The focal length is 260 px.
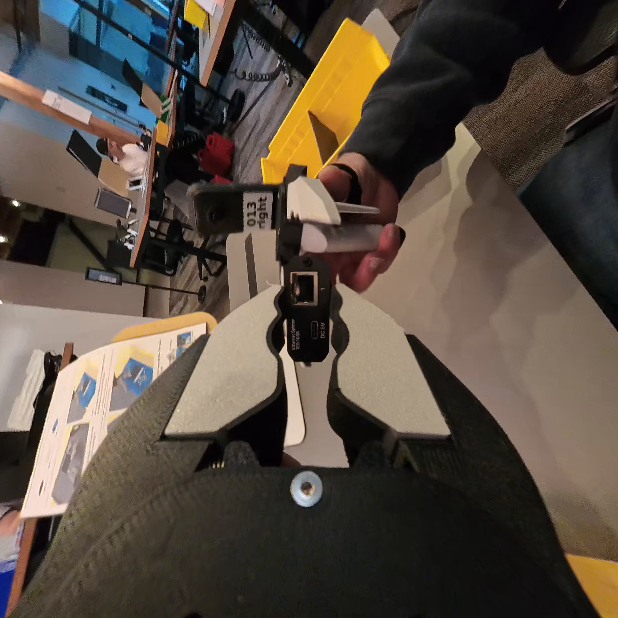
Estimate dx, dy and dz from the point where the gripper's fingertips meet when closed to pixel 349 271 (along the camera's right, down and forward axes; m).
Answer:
(0.033, -0.021, 0.071)

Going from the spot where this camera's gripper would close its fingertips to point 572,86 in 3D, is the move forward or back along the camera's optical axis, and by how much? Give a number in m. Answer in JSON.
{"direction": "forward", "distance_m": 0.662}

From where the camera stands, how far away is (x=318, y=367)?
508 mm

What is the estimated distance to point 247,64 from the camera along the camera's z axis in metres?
3.29

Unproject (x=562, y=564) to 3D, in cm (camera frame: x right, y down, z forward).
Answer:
(4.2, 4.3, 4.3)

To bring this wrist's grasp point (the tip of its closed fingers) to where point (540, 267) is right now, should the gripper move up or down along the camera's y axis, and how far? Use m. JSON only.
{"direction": "up", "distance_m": 0.032}

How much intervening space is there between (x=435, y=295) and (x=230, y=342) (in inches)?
12.78

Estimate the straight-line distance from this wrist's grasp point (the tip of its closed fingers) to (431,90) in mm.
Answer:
225

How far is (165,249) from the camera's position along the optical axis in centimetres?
292.5

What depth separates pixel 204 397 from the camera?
71mm

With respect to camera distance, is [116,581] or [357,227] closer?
[116,581]

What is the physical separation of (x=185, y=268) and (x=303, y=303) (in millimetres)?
4793

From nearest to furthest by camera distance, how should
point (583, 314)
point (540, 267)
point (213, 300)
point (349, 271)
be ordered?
point (349, 271), point (583, 314), point (540, 267), point (213, 300)

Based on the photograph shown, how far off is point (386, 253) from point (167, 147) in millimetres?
3304

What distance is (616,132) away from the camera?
0.20 metres

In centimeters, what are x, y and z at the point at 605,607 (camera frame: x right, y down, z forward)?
(22.6, 22.7, 19.7)

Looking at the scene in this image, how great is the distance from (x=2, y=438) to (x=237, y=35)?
515.9 centimetres

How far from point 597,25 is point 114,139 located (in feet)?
16.50

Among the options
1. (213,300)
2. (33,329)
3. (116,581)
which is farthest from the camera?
(33,329)

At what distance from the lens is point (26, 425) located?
1.37 metres

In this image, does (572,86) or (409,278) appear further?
(572,86)

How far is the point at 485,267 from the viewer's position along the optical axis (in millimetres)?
305

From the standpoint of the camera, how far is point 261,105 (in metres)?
2.73

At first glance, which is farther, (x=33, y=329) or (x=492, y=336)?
(x=33, y=329)

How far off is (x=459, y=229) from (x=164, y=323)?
1.830 ft

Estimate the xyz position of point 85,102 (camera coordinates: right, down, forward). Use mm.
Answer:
(-4193, -3872, 4870)

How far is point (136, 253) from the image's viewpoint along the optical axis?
243.0cm
